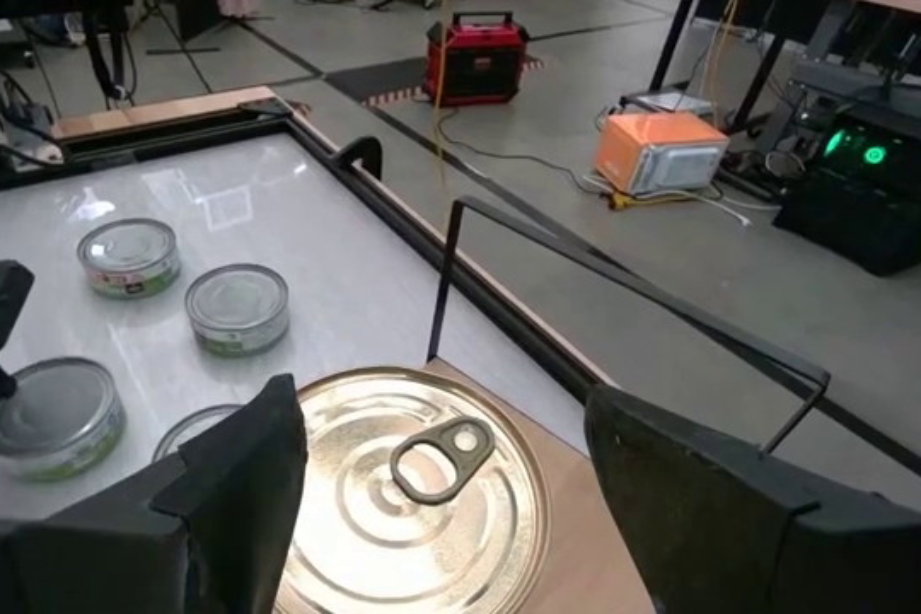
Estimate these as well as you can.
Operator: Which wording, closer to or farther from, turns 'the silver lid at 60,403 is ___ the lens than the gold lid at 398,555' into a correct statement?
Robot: Farther from
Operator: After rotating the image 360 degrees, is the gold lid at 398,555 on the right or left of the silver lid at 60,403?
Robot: Right
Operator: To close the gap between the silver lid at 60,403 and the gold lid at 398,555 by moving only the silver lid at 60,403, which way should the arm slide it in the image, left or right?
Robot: Right
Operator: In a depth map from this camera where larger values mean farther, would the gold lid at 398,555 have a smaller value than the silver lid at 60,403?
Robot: Yes
